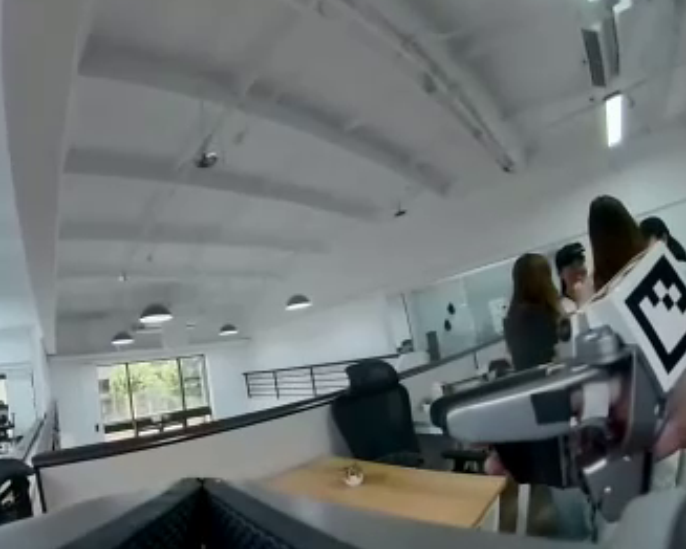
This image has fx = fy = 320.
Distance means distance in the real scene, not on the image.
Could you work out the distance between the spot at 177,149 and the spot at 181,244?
2.18 meters
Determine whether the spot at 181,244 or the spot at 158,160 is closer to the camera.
the spot at 158,160
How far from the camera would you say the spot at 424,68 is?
2.89 meters
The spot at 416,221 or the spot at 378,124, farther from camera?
the spot at 416,221
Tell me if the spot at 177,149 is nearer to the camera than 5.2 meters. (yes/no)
yes
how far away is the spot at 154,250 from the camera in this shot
5.09 meters
